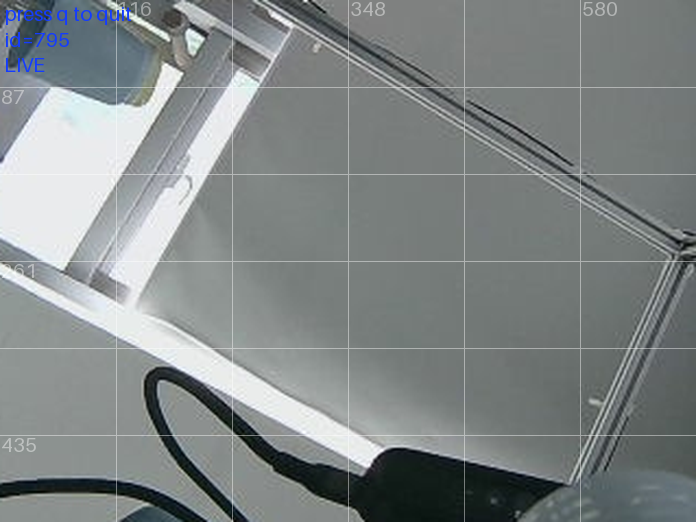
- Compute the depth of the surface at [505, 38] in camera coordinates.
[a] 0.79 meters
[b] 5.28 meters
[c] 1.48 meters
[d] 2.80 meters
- d
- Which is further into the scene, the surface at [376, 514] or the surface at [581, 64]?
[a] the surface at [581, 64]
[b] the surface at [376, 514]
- a
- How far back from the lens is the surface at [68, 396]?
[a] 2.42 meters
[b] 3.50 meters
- a
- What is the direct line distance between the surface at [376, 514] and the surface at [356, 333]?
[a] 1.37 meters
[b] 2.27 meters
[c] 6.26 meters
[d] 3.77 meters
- b
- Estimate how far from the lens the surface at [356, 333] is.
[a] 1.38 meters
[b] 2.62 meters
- b
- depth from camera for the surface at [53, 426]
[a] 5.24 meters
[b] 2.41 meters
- b
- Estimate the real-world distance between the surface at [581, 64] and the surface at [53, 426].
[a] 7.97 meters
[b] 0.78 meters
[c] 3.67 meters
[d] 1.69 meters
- d
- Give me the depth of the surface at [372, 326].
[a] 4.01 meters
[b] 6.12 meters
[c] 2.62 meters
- c
